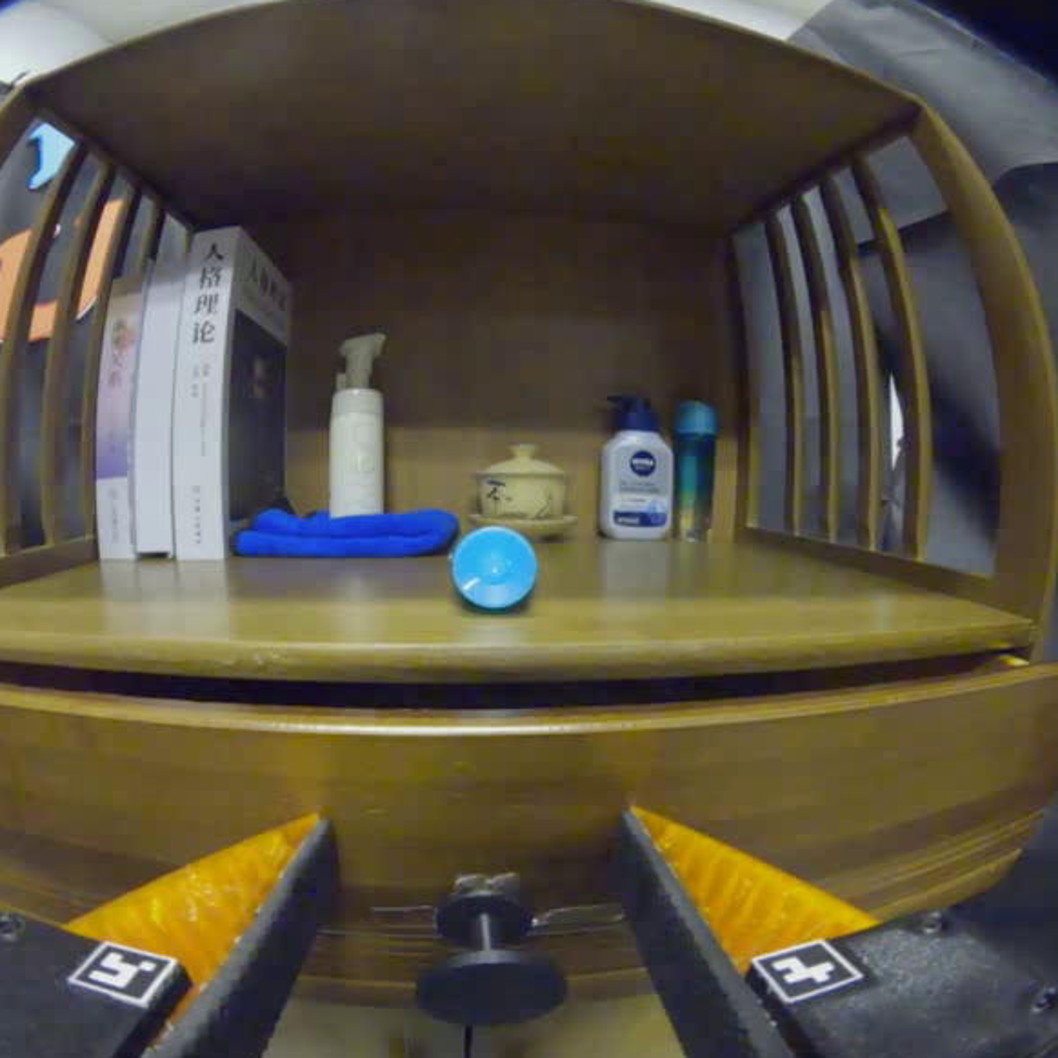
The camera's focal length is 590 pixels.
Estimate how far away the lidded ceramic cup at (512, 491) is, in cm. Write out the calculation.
Real span: about 7.4 cm
Edge pixels: (474, 489), (567, 494)
Span in pixels = sqrt((567 - 474)^2 + (494 - 489)^2) = 93 px
Distance from the camera = focal length * real span / span in pixels = 590 * 7.4 / 93 = 46.9 cm
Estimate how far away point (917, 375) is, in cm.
25.0
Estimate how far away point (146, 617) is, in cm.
18.8
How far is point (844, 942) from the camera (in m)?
0.064
